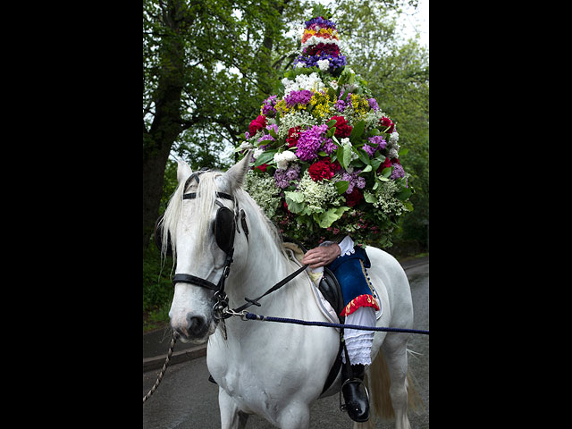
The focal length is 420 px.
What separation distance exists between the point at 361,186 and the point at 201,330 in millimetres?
1493

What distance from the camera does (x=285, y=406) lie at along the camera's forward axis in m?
2.46

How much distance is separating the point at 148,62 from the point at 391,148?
699 centimetres

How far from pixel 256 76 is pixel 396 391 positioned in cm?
741

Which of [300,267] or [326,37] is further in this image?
[326,37]

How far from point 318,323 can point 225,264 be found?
629 millimetres

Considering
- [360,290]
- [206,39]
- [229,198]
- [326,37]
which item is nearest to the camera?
[229,198]

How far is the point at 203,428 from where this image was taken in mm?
4469

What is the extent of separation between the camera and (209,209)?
6.82ft

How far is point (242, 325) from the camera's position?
2.48 m

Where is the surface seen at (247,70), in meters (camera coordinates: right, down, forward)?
(-0.83, -3.07, 8.91)

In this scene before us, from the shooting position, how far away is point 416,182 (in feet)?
61.9

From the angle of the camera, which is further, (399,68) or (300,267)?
(399,68)

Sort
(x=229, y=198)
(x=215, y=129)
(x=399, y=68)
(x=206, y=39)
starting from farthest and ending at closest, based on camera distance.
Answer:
(x=399, y=68) → (x=215, y=129) → (x=206, y=39) → (x=229, y=198)

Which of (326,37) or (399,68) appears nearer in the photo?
(326,37)

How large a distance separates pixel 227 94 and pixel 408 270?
1250 centimetres

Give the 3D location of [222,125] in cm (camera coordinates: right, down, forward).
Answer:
(-150, -212, 998)

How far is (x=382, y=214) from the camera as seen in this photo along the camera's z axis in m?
2.97

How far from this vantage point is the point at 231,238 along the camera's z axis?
2.12 metres

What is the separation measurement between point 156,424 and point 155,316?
13.2 feet

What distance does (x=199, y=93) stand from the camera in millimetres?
9016

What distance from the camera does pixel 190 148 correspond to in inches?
453

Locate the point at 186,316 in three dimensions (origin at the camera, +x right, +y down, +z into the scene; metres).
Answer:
(-0.45, 0.47, 1.90)
